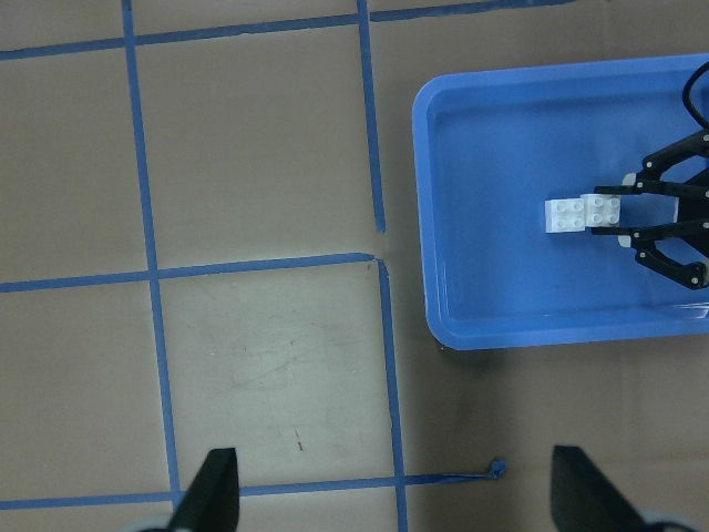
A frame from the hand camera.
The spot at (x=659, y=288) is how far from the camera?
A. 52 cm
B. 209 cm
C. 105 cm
A

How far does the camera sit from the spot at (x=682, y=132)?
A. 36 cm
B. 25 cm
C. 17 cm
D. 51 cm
D

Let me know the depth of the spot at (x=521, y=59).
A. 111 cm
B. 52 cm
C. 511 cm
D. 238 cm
B

